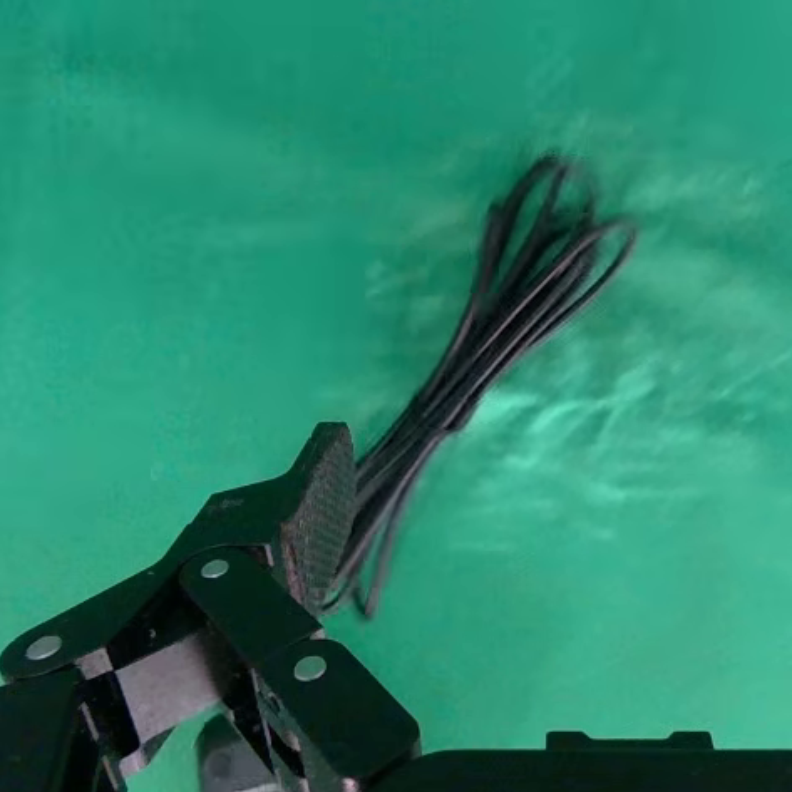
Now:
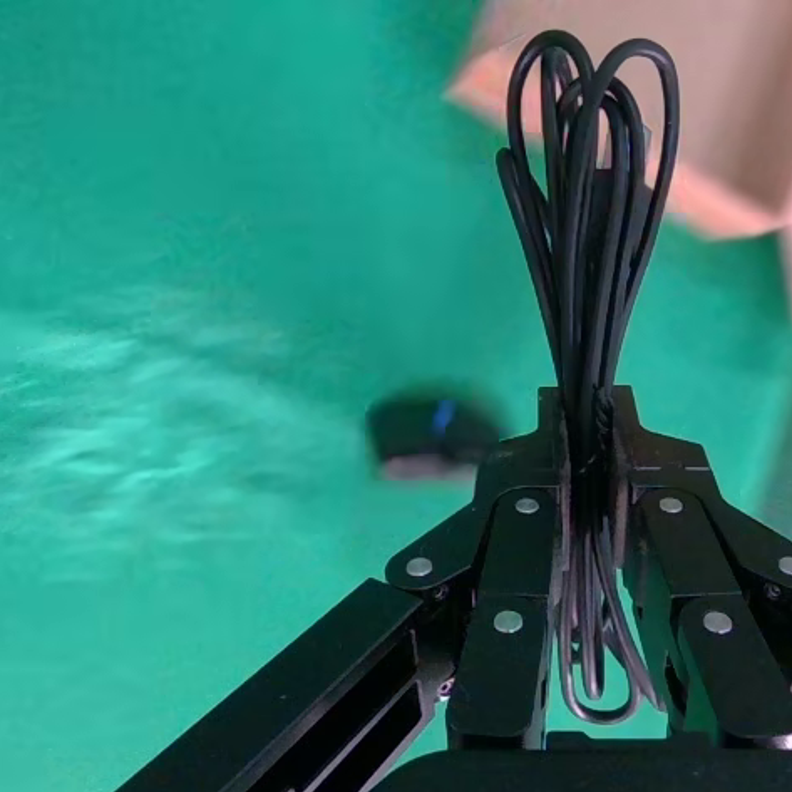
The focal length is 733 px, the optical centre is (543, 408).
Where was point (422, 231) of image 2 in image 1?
out of view
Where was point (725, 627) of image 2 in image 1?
on the gripper
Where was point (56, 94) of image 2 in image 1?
out of view
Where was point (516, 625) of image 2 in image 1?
on the gripper
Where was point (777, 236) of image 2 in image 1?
out of view
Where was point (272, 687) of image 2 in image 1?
on the gripper
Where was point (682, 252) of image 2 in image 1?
out of view
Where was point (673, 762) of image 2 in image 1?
on the gripper
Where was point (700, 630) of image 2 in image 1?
on the gripper
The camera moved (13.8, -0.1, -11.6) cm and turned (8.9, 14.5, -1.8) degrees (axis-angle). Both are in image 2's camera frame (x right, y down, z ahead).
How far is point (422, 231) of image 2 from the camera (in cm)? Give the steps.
Match in image 1: out of view, so can't triangulate
Depth: about 36.6 cm
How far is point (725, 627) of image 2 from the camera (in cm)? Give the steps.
Match in image 1: it moves with the camera, so can't triangulate
Depth: about 8.7 cm
